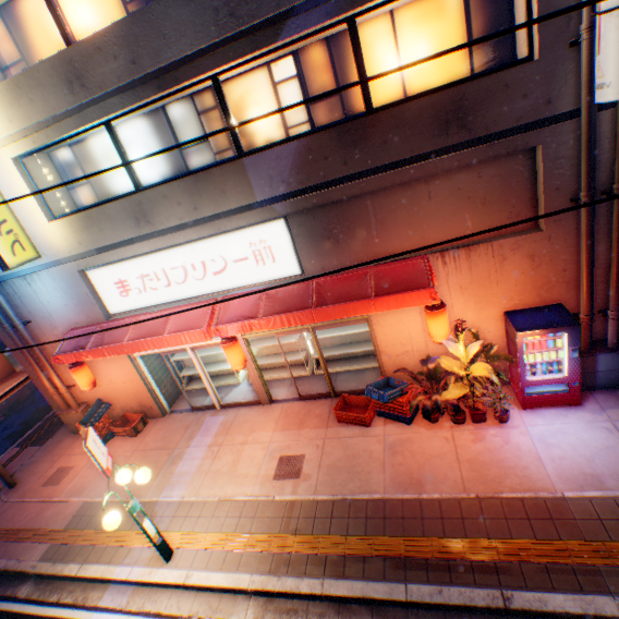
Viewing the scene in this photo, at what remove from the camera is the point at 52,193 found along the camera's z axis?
9140 millimetres

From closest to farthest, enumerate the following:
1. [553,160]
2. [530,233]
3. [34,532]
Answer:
[553,160] → [530,233] → [34,532]

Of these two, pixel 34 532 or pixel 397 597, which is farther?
pixel 34 532

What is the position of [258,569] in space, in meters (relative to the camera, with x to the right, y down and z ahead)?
(-0.94, 4.77, 6.62)

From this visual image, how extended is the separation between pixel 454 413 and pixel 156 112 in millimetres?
9662

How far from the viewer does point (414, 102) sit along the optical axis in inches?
245

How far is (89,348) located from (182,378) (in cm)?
374

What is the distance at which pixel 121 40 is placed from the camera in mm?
6603

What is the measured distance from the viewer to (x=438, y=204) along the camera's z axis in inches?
286

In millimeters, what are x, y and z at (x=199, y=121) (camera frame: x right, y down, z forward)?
(-2594, -4456, 8041)

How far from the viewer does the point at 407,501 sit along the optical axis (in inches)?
272

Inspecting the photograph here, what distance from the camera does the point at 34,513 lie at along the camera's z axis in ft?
31.4

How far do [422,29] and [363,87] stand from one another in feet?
5.41

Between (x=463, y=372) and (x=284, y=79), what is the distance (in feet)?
23.8

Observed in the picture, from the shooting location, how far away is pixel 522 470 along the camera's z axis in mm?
6785

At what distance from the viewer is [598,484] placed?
619 centimetres

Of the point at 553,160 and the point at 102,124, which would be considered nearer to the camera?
the point at 553,160

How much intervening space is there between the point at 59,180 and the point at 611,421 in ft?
47.0

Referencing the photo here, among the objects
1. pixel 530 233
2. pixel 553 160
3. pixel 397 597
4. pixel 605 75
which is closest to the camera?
pixel 605 75

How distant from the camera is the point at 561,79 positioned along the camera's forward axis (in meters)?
5.69

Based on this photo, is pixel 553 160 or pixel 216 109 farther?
pixel 216 109

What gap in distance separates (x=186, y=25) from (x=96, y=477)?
37.5 ft

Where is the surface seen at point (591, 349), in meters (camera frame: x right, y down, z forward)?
(6.02, 0.83, 7.54)
